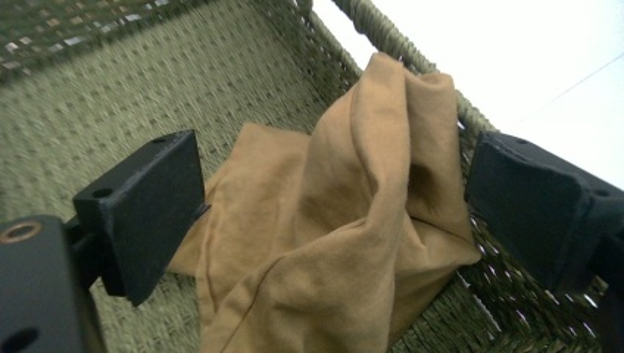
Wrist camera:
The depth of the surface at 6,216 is 22.4 centimeters.
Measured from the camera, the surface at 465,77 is 27.7 centimeters away.
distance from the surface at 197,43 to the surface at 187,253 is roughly 19.2 centimeters
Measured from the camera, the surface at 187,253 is 19.9 centimeters away.
